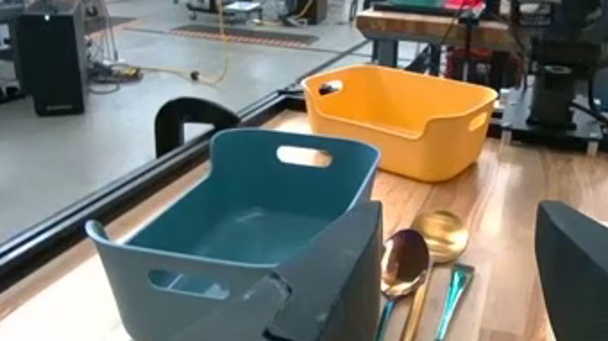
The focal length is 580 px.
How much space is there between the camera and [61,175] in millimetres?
2797

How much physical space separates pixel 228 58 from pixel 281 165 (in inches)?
165.54

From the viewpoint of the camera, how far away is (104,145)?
3.14m

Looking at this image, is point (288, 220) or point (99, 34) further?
point (99, 34)

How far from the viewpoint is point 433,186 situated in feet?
1.97

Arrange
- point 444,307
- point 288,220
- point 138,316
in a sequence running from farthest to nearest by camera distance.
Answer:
point 288,220
point 444,307
point 138,316

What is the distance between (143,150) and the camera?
3.08m

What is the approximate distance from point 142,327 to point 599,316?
12.93 inches

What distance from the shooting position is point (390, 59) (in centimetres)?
193.1

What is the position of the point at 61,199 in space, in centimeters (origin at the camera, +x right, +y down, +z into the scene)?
(-96.5, 10.9, 258.8)

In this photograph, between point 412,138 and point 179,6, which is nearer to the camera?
point 412,138

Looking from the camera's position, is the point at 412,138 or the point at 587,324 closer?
the point at 587,324

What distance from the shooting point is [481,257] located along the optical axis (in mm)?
467

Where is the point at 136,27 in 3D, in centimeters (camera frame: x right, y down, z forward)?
(-146.7, -129.2, 546.4)

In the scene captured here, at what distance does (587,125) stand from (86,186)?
2.37 metres

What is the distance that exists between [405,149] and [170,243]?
0.26 metres

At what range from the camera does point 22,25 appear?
3444 millimetres

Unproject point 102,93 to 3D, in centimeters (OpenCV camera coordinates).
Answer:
(-125.8, -50.1, 396.8)

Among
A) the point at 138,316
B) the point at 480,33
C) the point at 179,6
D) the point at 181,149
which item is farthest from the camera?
the point at 179,6

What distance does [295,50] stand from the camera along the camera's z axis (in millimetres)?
4893

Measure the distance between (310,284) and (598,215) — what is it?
0.54 metres

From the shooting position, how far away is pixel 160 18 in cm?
570.7

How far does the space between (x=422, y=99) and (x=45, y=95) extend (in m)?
3.31
